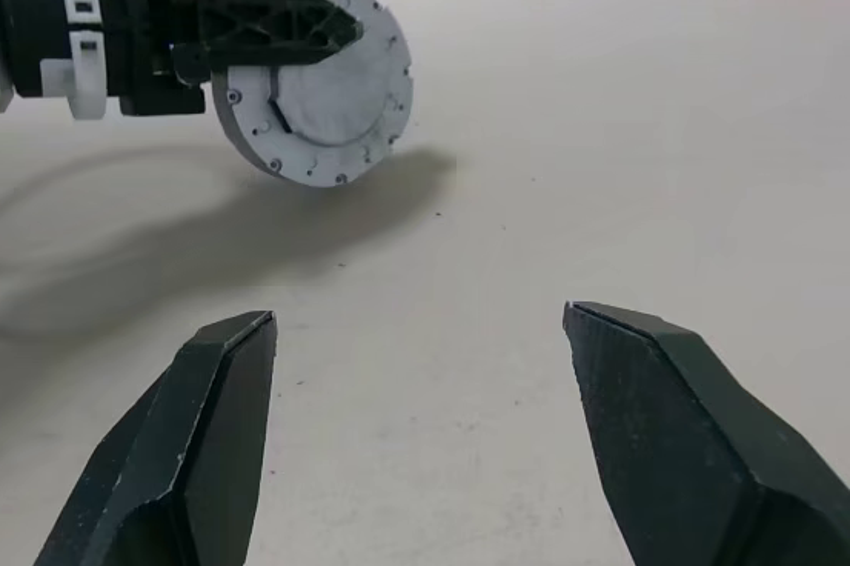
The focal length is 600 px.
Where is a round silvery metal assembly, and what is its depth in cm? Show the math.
Location: (343, 106)
Edge pixels: (262, 168), (380, 6)
Size in pixels = sqrt((380 - 262)^2 + (168 - 6)^2) = 200 px
Real size ≈ 8.9 cm
Distance from the camera = focal length * real size / size in pixels = 600 * 8.9 / 200 = 26.7 cm
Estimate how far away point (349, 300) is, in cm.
24.4
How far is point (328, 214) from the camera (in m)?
0.29
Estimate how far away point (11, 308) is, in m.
0.25
